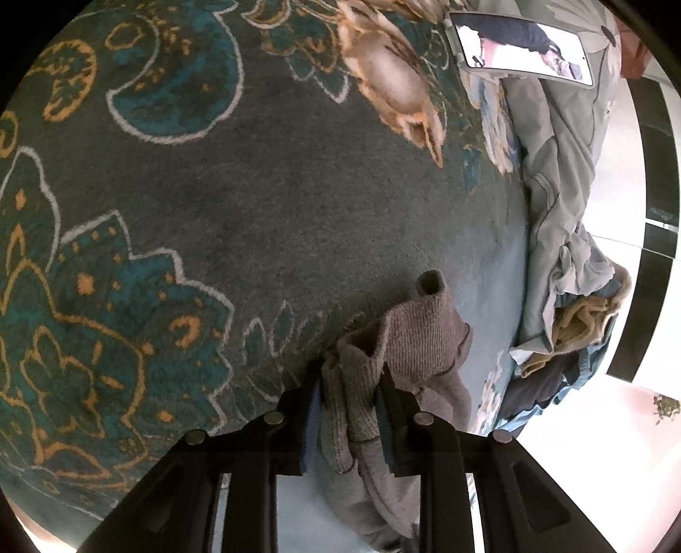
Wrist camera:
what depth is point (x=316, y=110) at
About 9.1 cm.
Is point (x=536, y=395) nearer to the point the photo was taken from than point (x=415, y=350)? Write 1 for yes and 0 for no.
0
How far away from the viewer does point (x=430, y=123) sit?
About 13.8 cm.
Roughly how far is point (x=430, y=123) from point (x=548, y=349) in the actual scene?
About 38.2 cm.
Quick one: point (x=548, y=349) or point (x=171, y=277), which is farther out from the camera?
Point (x=548, y=349).
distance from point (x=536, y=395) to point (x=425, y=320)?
About 48.2 cm.
